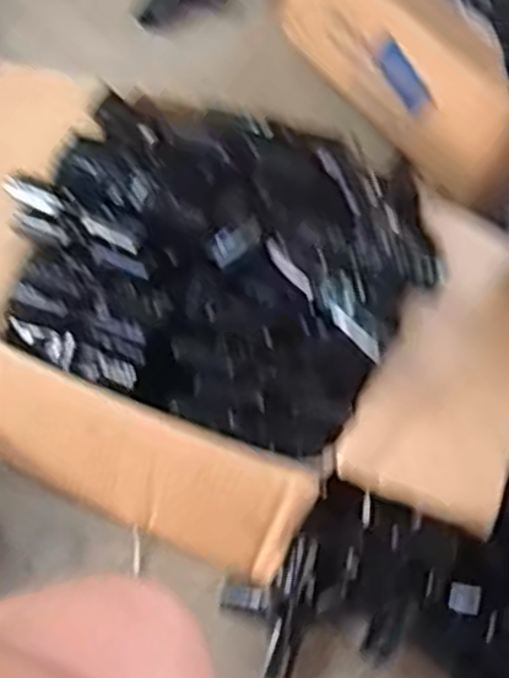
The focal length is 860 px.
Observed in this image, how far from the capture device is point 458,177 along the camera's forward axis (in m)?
0.846

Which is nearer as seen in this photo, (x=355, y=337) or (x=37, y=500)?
(x=355, y=337)

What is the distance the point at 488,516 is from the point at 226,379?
9.60 inches

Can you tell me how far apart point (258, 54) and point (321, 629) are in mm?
679

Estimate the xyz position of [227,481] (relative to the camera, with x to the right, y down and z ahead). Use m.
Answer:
(-0.023, 0.121, 0.718)

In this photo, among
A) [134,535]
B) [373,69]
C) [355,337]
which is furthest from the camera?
[373,69]

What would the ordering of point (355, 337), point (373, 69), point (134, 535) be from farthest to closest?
1. point (373, 69)
2. point (134, 535)
3. point (355, 337)

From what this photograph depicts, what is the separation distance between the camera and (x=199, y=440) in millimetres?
709

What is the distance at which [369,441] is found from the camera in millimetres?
710

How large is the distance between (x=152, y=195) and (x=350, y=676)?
1.505 feet

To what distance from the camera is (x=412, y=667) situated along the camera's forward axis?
750 millimetres

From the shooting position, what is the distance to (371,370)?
0.713m

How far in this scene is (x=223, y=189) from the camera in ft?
2.548

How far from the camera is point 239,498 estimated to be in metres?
0.723

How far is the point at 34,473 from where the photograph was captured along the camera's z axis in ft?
2.645

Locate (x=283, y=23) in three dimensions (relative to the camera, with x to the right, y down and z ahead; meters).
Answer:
(0.033, -0.368, 1.048)

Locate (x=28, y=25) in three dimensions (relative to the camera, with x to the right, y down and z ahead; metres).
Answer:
(-0.258, -0.357, 0.998)

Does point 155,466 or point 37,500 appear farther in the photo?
point 37,500

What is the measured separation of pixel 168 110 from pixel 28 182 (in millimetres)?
160

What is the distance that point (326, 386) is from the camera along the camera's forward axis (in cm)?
70.4

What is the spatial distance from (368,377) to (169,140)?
11.53 inches

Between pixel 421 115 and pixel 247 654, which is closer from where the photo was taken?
pixel 247 654

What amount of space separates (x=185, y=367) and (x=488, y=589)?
32.0 cm
